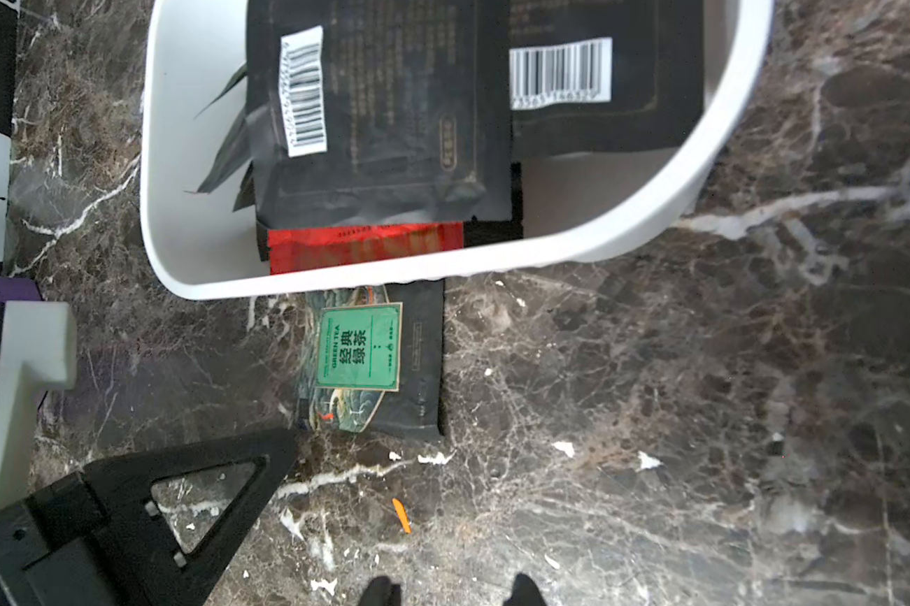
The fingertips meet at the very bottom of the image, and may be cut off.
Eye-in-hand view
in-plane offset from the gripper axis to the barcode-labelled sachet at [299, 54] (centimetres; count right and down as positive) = (-4.9, -9.2)
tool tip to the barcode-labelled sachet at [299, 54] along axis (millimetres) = 113
